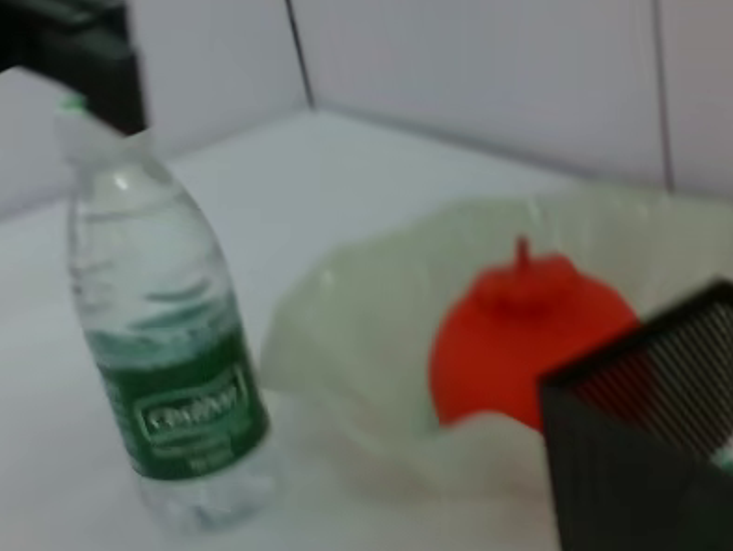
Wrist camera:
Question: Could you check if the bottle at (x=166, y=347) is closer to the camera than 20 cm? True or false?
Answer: false

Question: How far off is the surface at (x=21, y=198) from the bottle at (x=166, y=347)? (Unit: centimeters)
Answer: 52.3 cm

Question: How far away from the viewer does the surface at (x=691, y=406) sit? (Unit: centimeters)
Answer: 33.8 cm

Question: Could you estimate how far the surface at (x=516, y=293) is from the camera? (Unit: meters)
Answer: 0.441 m

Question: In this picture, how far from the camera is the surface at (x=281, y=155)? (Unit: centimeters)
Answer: 88.7 cm

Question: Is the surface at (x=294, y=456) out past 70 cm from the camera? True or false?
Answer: false

